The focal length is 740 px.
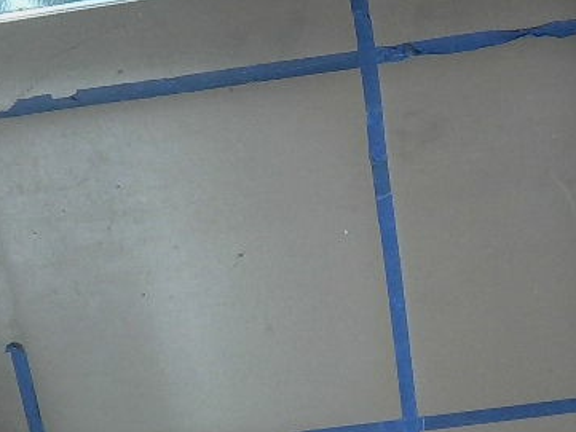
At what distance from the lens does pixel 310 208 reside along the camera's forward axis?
45.2 centimetres

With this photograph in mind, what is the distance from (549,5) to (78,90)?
0.278 m

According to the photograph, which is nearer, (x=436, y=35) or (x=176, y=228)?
(x=436, y=35)

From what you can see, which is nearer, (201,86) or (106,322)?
(201,86)

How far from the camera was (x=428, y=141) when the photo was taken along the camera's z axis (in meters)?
0.439

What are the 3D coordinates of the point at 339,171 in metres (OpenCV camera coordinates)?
(0.031, -0.027, 0.446)

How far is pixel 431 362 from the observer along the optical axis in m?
0.473

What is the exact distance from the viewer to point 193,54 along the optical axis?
433 millimetres

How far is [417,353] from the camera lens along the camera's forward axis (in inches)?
18.56

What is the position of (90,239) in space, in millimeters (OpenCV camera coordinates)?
(-122, 15, 463)

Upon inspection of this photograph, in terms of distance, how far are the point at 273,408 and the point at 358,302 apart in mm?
92

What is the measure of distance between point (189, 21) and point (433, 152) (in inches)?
6.38

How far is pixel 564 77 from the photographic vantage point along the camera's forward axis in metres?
0.426

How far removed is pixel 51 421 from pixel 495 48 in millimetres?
366

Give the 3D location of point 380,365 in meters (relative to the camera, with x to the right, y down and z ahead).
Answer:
(0.059, 0.096, 0.475)

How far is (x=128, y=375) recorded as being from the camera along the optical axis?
48.4 centimetres

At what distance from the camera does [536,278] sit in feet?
1.496

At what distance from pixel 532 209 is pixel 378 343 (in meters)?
0.127

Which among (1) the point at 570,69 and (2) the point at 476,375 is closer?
(1) the point at 570,69

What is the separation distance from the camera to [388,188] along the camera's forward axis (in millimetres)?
447

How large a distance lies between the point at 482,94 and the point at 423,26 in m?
0.053
